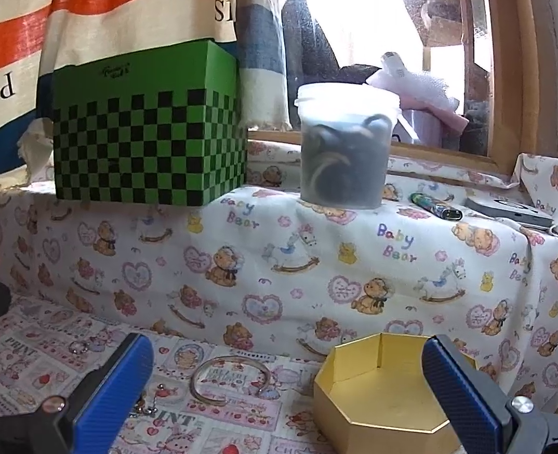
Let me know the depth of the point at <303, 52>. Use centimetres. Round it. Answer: 63 centimetres from the camera.
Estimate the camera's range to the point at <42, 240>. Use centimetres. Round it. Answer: The depth is 31 centimetres.
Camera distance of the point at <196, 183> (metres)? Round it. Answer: 0.24 metres from the camera.
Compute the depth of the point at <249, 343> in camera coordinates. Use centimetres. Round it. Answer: I'd estimate 29 centimetres.
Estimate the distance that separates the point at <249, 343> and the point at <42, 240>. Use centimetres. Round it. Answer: Just about 28 centimetres.
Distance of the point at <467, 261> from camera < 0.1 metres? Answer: no
